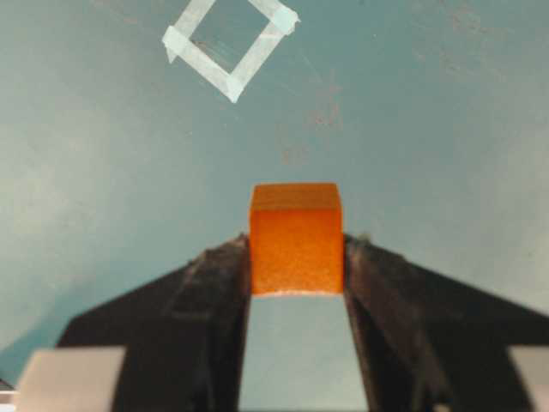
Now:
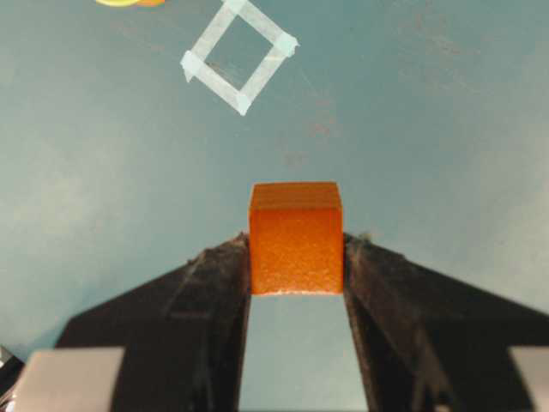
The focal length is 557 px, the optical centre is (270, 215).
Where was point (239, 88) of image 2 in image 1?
[230, 71]
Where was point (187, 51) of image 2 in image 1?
[170, 27]
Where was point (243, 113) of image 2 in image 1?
[234, 100]
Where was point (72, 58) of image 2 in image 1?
[37, 34]
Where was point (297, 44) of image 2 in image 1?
[297, 19]
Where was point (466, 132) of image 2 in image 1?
[491, 125]
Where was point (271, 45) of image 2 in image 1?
[267, 21]
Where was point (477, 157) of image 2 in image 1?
[502, 154]
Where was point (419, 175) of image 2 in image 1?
[435, 173]
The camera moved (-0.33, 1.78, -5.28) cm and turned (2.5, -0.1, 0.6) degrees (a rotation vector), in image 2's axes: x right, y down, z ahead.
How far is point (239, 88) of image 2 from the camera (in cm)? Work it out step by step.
In image 1: (230, 71)
Lens distortion: small
With the camera's turn undone = (230, 71) rotated by (-2.5, 0.1, -0.6) degrees = (230, 97)
Disparity in x = 230 − 239 = -9 px, too small to triangulate
Depth by eye ≈ 41.7 cm
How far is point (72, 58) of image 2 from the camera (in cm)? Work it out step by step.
In image 1: (37, 34)
Lens distortion: small
With the camera's turn undone = (37, 34) rotated by (-2.5, 0.1, -0.6) degrees = (39, 63)
Disparity in x = 39 − 72 = -33 px
Pixels from centre = 39 − 270 = -231 px
Depth = (focal length × move right − pixels from centre × move ahead) ÷ disparity = (557 × (-0.33) − (-231) × (-5.28)) ÷ (-33) = (-183.81 − 1219.68) ÷ (-33) = -1403.49 ÷ (-33) = 42.5 cm
